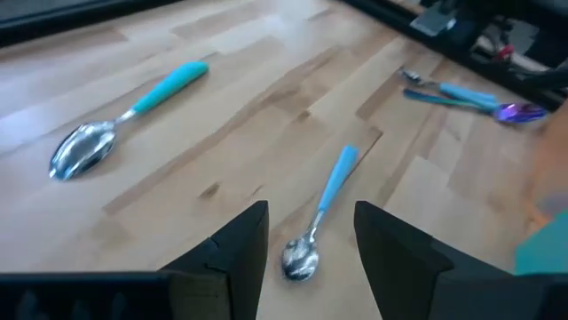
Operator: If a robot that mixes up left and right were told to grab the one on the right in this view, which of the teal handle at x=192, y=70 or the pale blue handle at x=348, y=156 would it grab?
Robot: the teal handle
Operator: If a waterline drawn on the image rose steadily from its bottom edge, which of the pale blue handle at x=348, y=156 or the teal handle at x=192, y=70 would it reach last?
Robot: the teal handle
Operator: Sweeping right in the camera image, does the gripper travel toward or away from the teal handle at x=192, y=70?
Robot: away from
